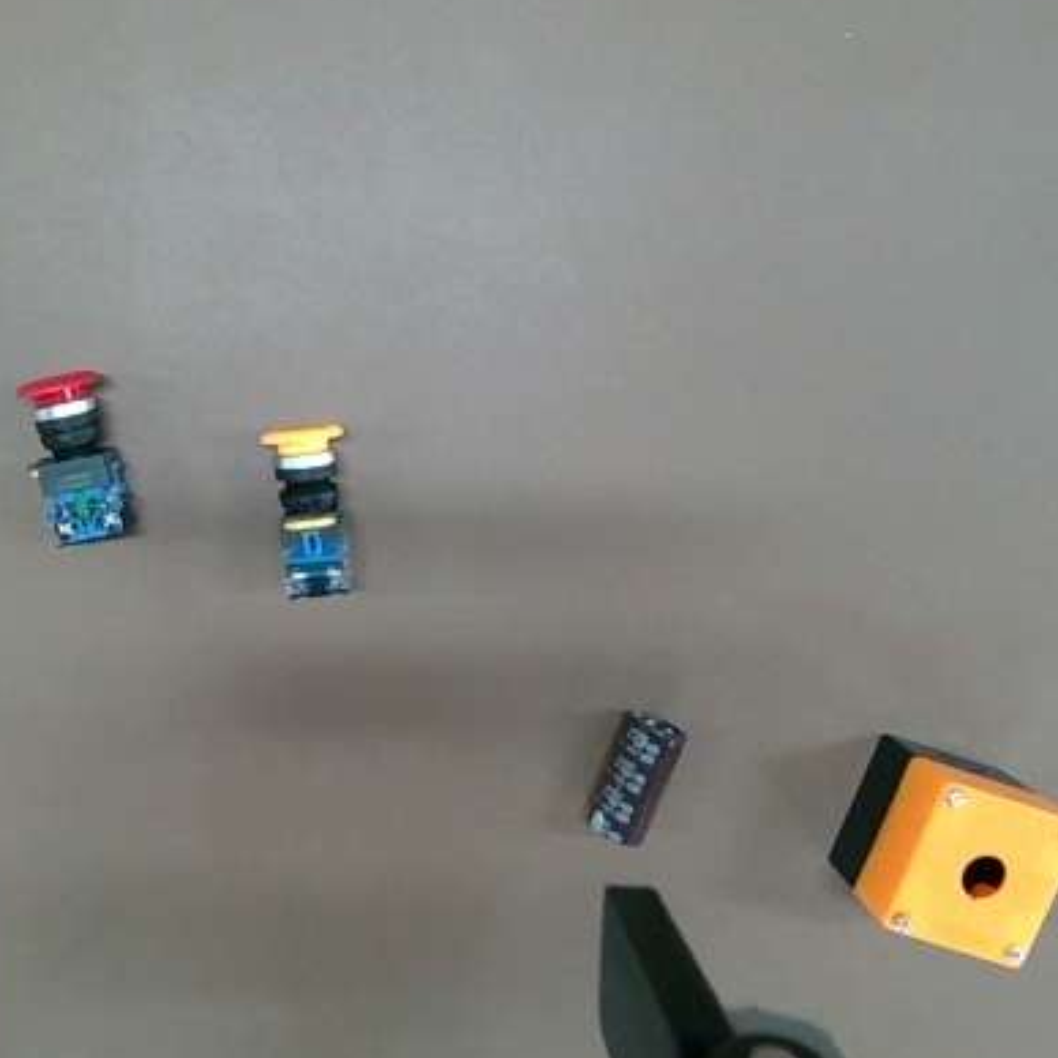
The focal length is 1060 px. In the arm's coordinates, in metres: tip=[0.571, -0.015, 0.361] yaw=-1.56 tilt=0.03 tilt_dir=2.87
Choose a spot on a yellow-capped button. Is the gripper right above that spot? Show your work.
Yellow-capped button: pixel (309, 511)
Spot straight below the gripper: (347, 554)
Error right in the image: about -0.018 m
Error up in the image: about 0.020 m
Image right, in the arm's axes = (cos(yaw), sin(yaw)) = (cos(-1.56), sin(-1.56)) = (0.011, -1.000)
Image up, in the arm's axes = (-sin(yaw), cos(yaw)) = (1.000, 0.011)
Move = error right * image right + error up * image up = -0.018 * (0.011, -1.000) + 0.020 * (1.000, 0.011) = (0.020, 0.018) m
Target = tip + move = (0.571, -0.015) + (0.020, 0.018) = (0.591, 0.003) m
Distance to move = sqrt(0.020^2 + 0.018^2) = 0.027 m
Lined up (within 0.02 m)? 0.027 >= 0.02, so no
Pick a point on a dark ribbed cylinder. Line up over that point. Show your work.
Dark ribbed cylinder: pixel (639, 775)
Spot straight below the gripper: (347, 554)
Error right in the image: about 0.141 m
Error up in the image: about -0.113 m
Image right, in the arm's axes = (cos(yaw), sin(yaw)) = (cos(-1.56), sin(-1.56)) = (0.011, -1.000)
Image up, in the arm's axes = (-sin(yaw), cos(yaw)) = (1.000, 0.011)
Move = error right * image right + error up * image up = 0.141 * (0.011, -1.000) + (-0.113) * (1.000, 0.011) = (-0.111, -0.142) m
Target = tip + move = (0.571, -0.015) + (-0.111, -0.142) = (0.460, -0.157) m
Distance to move = sqrt((-0.111)^2 + (-0.142)^2) = 0.180 m
Lined up before moving (within 0.02 m)? 0.180 >= 0.02, so no
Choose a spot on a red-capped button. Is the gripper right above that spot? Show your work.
Red-capped button: pixel (69, 456)
Spot straight below the gripper: (347, 554)
Error right in the image: about -0.131 m
Error up in the image: about 0.046 m
Image right, in the arm's axes = (cos(yaw), sin(yaw)) = (cos(-1.56), sin(-1.56)) = (0.011, -1.000)
Image up, in the arm's axes = (-sin(yaw), cos(yaw)) = (1.000, 0.011)
Move = error right * image right + error up * image up = -0.131 * (0.011, -1.000) + 0.046 * (1.000, 0.011) = (0.045, 0.132) m
Target = tip + move = (0.571, -0.015) + (0.045, 0.132) = (0.616, 0.117) m
Distance to move = sqrt(0.045^2 + 0.132^2) = 0.139 m
Lined up (within 0.02 m)? 0.139 >= 0.02, so no
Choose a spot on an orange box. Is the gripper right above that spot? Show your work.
Orange box: pixel (955, 852)
Spot straight below the gripper: (347, 554)
Error right in the image: about 0.282 m
Error up in the image: about -0.138 m
Image right, in the arm's axes = (cos(yaw), sin(yaw)) = (cos(-1.56), sin(-1.56)) = (0.011, -1.000)
Image up, in the arm's axes = (-sin(yaw), cos(yaw)) = (1.000, 0.011)
Move = error right * image right + error up * image up = 0.282 * (0.011, -1.000) + (-0.138) * (1.000, 0.011) = (-0.135, -0.284) m
Target = tip + move = (0.571, -0.015) + (-0.135, -0.284) = (0.436, -0.299) m
Distance to move = sqrt((-0.135)^2 + (-0.284)^2) = 0.314 m
Lined up (within 0.02 m)? 0.314 >= 0.02, so no
